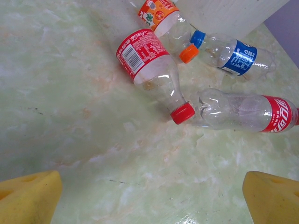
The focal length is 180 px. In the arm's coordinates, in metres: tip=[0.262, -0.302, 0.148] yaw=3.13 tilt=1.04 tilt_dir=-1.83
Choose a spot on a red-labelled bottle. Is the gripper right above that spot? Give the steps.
Red-labelled bottle: pixel (148, 63)
Going straight down, the gripper lands at: (107, 187)
Error right in the image ≈ 0.024 m
Error up in the image ≈ 0.139 m
Image right, in the arm's axes = (cos(yaw), sin(yaw)) = (cos(3.13), sin(3.13)) = (-1.000, 0.012)
Image up, in the arm's axes = (-sin(yaw), cos(yaw)) = (-0.012, -1.000)
Move = error right · image right + error up · image up = 0.024 · (-1.000, 0.012) + 0.139 · (-0.012, -1.000) = (-0.026, -0.139) m
Goal = tip + move = (0.262, -0.302) + (-0.026, -0.139) = (0.236, -0.441) m
Length of the move = √((-0.026)² + (-0.139)²) = 0.141 m
Lined up (within 0.02 m)? 0.141 ≥ 0.02, so no
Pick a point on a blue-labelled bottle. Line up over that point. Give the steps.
Blue-labelled bottle: pixel (236, 56)
Going straight down, the gripper lands at: (107, 187)
Error right in the image ≈ 0.187 m
Error up in the image ≈ 0.216 m
Image right, in the arm's axes = (cos(yaw), sin(yaw)) = (cos(3.13), sin(3.13)) = (-1.000, 0.012)
Image up, in the arm's axes = (-sin(yaw), cos(yaw)) = (-0.012, -1.000)
Move = error right · image right + error up · image up = 0.187 · (-1.000, 0.012) + 0.216 · (-0.012, -1.000) = (-0.190, -0.214) m
Goal = tip + move = (0.262, -0.302) + (-0.190, -0.214) = (0.072, -0.516) m
Length of the move = √((-0.190)² + (-0.214)²) = 0.286 m
Lined up before the move (within 0.02 m)? 0.286 ≥ 0.02, so no
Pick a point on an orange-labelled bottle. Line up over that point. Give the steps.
Orange-labelled bottle: pixel (159, 13)
Going straight down, the gripper lands at: (107, 187)
Error right in the image ≈ 0.039 m
Error up in the image ≈ 0.246 m
Image right, in the arm's axes = (cos(yaw), sin(yaw)) = (cos(3.13), sin(3.13)) = (-1.000, 0.012)
Image up, in the arm's axes = (-sin(yaw), cos(yaw)) = (-0.012, -1.000)
Move = error right · image right + error up · image up = 0.039 · (-1.000, 0.012) + 0.246 · (-0.012, -1.000) = (-0.042, -0.246) m
Goal = tip + move = (0.262, -0.302) + (-0.042, -0.246) = (0.220, -0.548) m
Length of the move = √((-0.042)² + (-0.246)²) = 0.250 m
Lined up before the move (within 0.02 m)? 0.250 ≥ 0.02, so no
